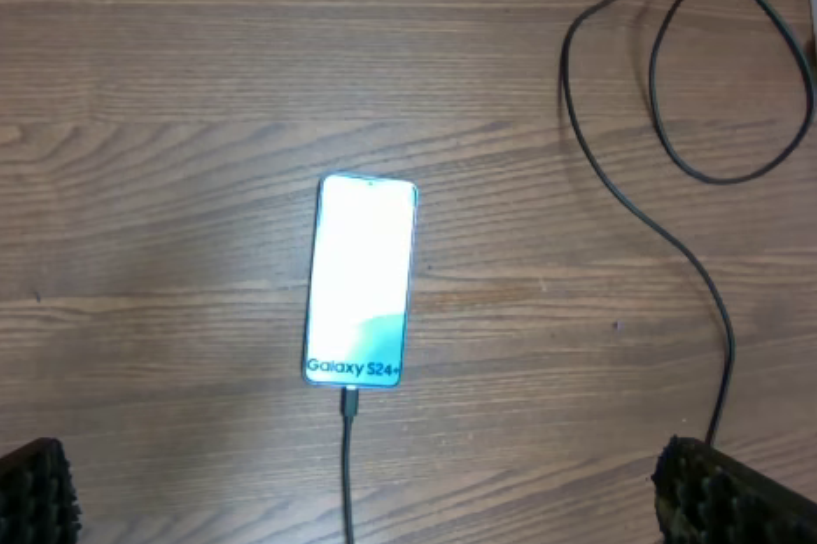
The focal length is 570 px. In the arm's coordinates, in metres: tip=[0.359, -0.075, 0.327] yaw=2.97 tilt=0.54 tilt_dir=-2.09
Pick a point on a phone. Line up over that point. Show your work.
Phone: at (366, 205)
Where the gripper would land: (253, 338)
Error right in the picture ≈ 0.083 m
Error up in the picture ≈ 0.101 m
Picture right, in the arm's axes = (cos(yaw), sin(yaw)) = (cos(2.97), sin(2.97)) = (-0.985, 0.171)
Picture up, in the arm's axes = (-sin(yaw), cos(yaw)) = (-0.171, -0.985)
Move = error right × picture right + error up × picture up = 0.083 × (-0.985, 0.171) + 0.101 × (-0.171, -0.985) = (-0.099, -0.085) m
Goal = tip + move = (0.359, -0.075) + (-0.099, -0.085) = (0.260, -0.160) m
Distance to move = √((-0.099)² + (-0.085)²) = 0.130 m
Lined up already (within 0.02 m)? 0.130 ≥ 0.02, so no
